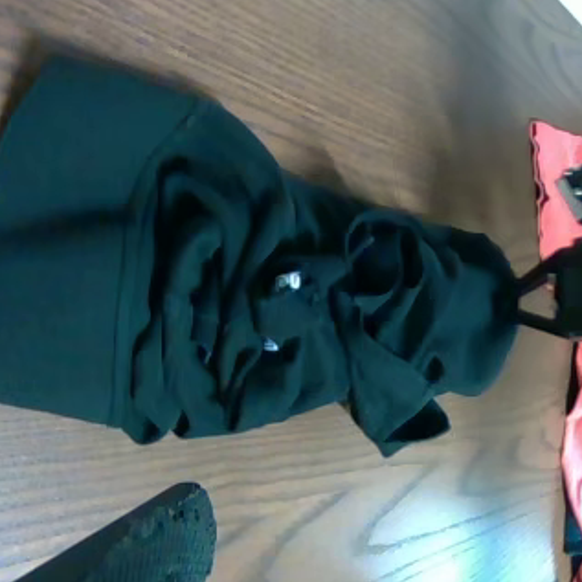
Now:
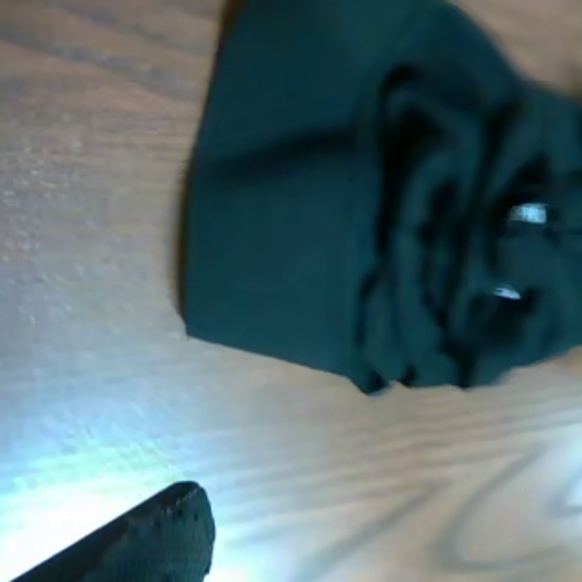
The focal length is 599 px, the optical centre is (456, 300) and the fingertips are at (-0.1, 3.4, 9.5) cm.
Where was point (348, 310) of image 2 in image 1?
[123, 364]
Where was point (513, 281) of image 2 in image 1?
[274, 336]
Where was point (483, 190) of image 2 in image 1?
[247, 260]
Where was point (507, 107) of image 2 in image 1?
[270, 194]
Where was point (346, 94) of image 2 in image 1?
[124, 177]
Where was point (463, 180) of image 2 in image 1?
[230, 252]
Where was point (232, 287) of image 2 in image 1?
[1, 344]
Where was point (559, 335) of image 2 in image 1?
[320, 383]
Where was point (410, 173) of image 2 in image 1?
[182, 245]
